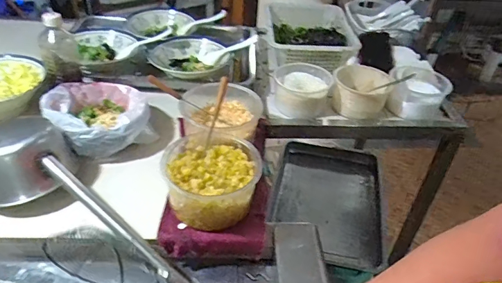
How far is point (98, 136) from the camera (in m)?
0.737
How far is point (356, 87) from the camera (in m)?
0.894
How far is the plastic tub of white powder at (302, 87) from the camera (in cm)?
91.3
